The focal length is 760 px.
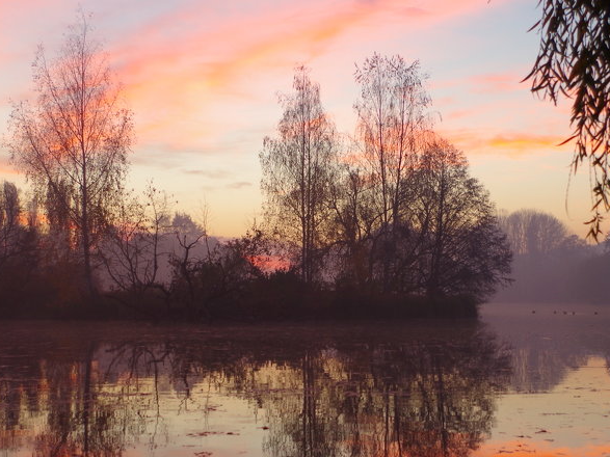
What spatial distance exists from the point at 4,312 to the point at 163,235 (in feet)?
22.6

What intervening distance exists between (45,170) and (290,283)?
36.0ft

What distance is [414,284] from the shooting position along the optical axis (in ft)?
112

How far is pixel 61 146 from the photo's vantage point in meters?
30.9

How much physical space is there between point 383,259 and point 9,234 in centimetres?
1537

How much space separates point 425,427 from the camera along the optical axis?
22.1 feet

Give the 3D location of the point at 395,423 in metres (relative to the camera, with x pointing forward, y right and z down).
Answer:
(6.98, 0.85, 1.83)

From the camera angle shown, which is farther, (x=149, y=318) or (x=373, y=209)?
(x=373, y=209)

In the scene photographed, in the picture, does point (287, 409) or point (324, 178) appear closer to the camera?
point (287, 409)

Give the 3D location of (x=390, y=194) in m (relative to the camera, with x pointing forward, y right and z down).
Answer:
(34.60, 3.87, -1.49)

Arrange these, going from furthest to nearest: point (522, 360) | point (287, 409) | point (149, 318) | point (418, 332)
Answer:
point (149, 318) → point (418, 332) → point (522, 360) → point (287, 409)

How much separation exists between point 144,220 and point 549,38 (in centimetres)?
2549

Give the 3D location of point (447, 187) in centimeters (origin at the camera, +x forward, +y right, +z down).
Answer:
(3496, 653, -185)

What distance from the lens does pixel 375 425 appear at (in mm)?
6871

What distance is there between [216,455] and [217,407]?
2426mm

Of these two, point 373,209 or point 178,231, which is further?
point 373,209

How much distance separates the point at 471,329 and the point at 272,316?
7.19 meters

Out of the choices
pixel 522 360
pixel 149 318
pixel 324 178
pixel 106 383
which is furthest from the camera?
pixel 324 178

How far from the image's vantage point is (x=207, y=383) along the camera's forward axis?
10.2m

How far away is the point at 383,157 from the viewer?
114 ft

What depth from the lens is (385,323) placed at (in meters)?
28.2

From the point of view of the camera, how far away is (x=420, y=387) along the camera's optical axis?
31.4ft

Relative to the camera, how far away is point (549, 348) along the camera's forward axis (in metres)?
16.9
